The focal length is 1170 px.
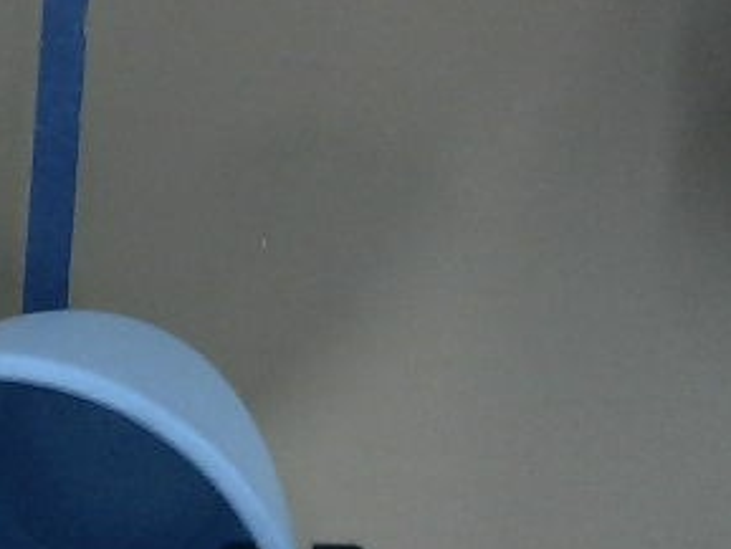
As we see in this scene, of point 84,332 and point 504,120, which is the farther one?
point 504,120

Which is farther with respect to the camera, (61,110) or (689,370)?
(689,370)

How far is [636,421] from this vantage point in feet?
0.936

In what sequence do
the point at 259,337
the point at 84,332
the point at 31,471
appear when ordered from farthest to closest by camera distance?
the point at 259,337
the point at 31,471
the point at 84,332

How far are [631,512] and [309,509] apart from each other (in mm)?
76

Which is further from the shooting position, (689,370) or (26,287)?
(689,370)

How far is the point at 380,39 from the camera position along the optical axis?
0.851 ft

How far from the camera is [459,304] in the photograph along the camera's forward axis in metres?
0.272

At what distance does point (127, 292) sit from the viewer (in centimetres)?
25.6

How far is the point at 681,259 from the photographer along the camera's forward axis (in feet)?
0.923

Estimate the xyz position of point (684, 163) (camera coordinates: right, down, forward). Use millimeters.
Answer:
(72, -26, 278)

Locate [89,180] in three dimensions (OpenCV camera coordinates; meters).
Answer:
(-0.060, -0.020, 0.251)

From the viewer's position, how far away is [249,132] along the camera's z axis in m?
0.256

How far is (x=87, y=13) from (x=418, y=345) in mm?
105

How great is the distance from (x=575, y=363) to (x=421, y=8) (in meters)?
0.088

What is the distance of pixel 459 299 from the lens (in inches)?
10.72

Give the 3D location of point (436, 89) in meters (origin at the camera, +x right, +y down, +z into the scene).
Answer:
(0.016, -0.041, 0.264)

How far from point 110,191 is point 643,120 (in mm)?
121

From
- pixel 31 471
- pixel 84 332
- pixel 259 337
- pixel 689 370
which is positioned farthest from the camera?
pixel 689 370

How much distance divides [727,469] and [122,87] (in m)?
0.166

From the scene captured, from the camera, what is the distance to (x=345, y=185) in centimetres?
26.3

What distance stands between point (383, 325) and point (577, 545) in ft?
0.231

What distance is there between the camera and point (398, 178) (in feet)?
0.869
